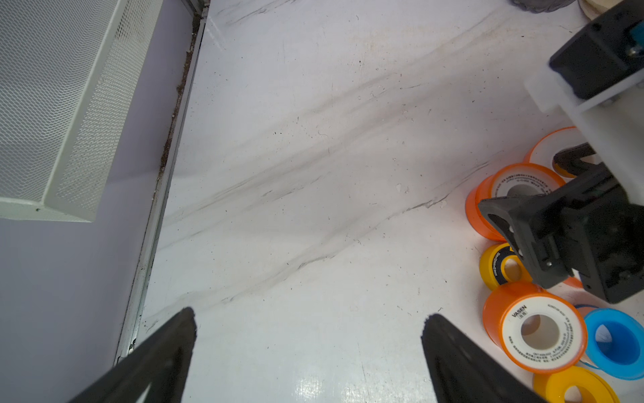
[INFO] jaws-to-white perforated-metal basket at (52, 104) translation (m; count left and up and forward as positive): [0.185, 0.072, 0.106]
